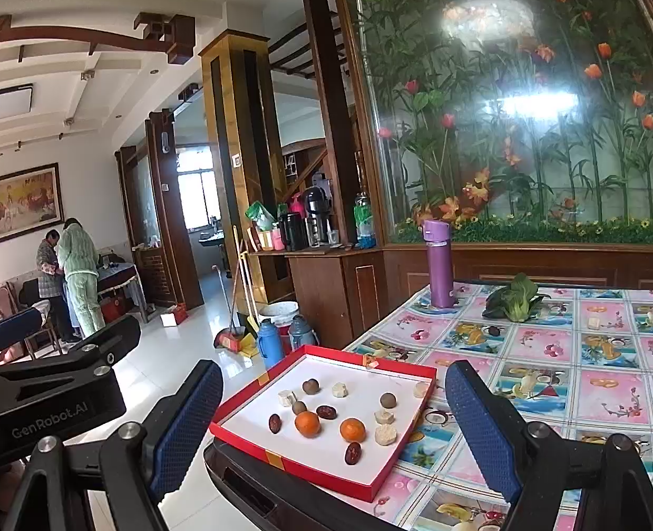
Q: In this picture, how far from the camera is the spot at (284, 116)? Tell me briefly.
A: Depth: 5.64 m.
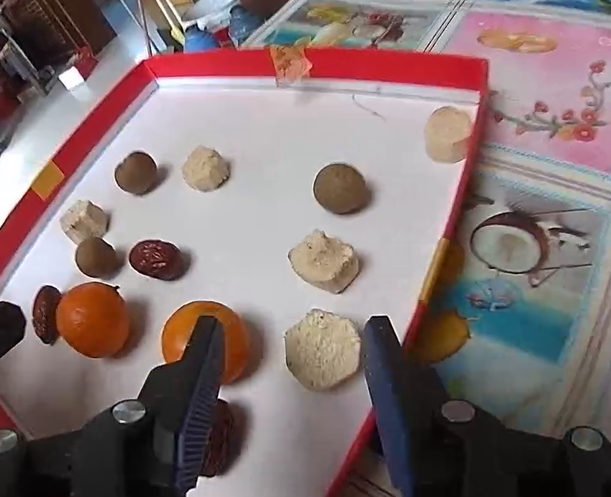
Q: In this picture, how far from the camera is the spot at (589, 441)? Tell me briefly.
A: Depth: 0.07 m.
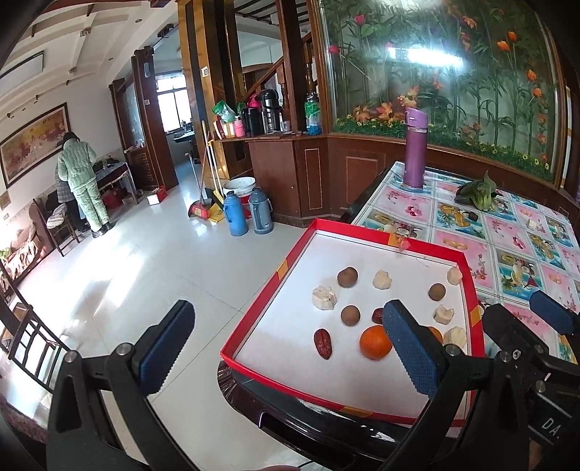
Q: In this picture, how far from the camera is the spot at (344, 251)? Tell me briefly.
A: Depth: 0.34 m.
